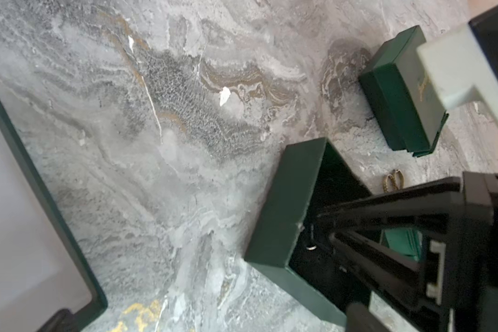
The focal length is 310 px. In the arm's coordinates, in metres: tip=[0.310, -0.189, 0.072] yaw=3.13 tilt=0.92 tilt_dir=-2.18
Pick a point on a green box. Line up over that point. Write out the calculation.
Green box: pixel (406, 107)
Going straight down, the gripper lands at: (135, 290)
Gap right in the picture ≈ 0.228 m
Gap up in the picture ≈ 0.120 m
Picture right, in the arm's axes = (cos(yaw), sin(yaw)) = (cos(3.13), sin(3.13)) = (-1.000, 0.012)
Picture up, in the arm's axes = (-sin(yaw), cos(yaw)) = (-0.012, -1.000)
Move = gap right · picture right + gap up · picture up = 0.228 · (-1.000, 0.012) + 0.120 · (-0.012, -1.000) = (-0.229, -0.117) m
New position = tip + move = (0.310, -0.189) + (-0.229, -0.117) = (0.081, -0.306) m
Length of the move = √((-0.229)² + (-0.117)²) = 0.257 m
Already lined up (within 0.02 m)? 0.257 ≥ 0.02, so no
